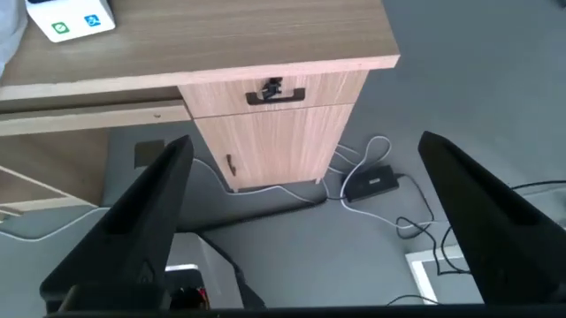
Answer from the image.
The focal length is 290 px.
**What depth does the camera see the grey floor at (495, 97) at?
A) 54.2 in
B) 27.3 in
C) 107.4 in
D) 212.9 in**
A) 54.2 in

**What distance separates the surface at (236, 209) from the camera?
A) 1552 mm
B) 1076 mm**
B) 1076 mm

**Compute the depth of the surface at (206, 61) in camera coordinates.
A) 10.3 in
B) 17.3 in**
B) 17.3 in

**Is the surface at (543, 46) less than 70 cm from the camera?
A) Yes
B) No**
B) No

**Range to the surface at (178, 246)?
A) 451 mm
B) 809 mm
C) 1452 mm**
B) 809 mm

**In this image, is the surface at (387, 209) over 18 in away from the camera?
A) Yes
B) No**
A) Yes

